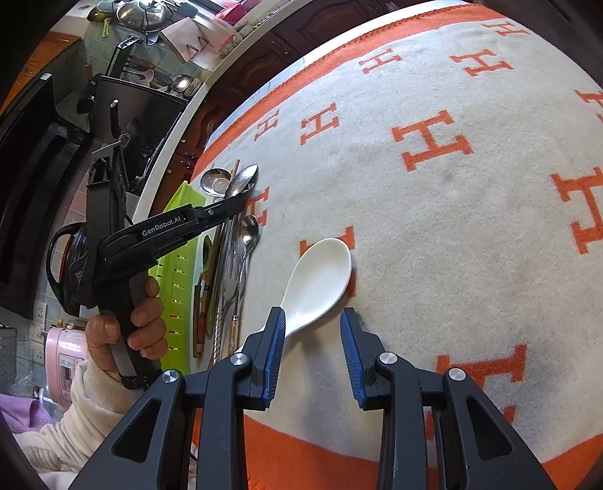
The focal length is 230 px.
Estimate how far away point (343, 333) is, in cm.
11.0
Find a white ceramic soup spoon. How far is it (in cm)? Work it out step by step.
Location: (319, 279)
Endpoints: (291, 335), (339, 239)
Span in the image = sqrt((339 - 291)^2 + (335 - 239)^2) = 107 px
Actual span: about 6.7 cm
Distance = focal length * actual span / span in the image = 230 * 6.7 / 107 = 14.4 cm
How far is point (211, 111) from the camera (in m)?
0.699
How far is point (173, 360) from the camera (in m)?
0.226
